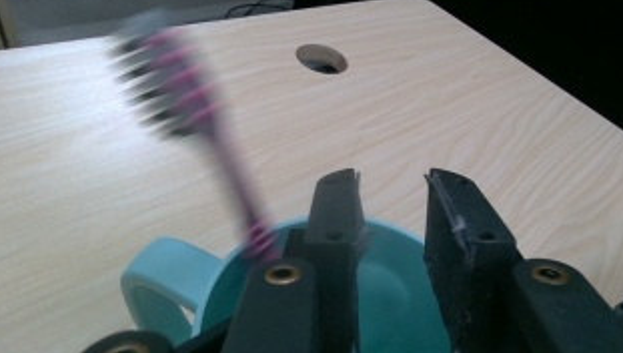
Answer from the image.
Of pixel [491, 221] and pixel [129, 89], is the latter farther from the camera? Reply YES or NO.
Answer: YES
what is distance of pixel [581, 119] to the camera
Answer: 43.9 centimeters
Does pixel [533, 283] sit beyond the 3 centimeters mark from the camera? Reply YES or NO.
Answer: YES
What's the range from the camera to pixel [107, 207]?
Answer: 24.8 centimeters
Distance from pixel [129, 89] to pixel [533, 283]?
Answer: 31.2 centimeters
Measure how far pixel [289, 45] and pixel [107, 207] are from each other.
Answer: 23.1 centimeters
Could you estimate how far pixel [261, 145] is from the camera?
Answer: 30.8 centimeters
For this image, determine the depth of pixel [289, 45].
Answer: 40.9 centimeters
